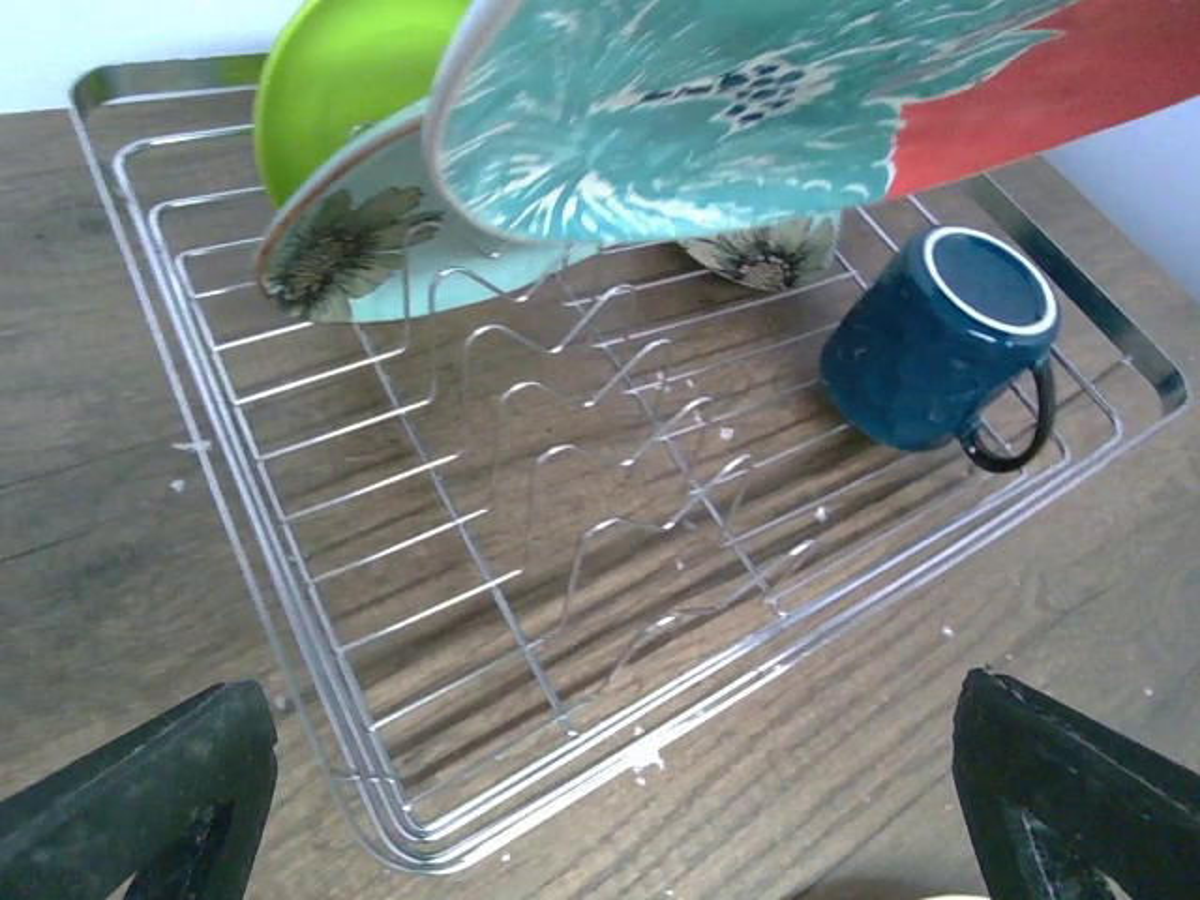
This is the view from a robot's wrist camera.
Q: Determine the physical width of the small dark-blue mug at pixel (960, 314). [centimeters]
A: 10.1 cm.
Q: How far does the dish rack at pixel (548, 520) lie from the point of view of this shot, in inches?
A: 13.7 in.
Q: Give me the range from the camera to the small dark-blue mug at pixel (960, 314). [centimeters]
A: 33.3 cm.
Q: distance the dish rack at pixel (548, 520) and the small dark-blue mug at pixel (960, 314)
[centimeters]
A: 21.2 cm.
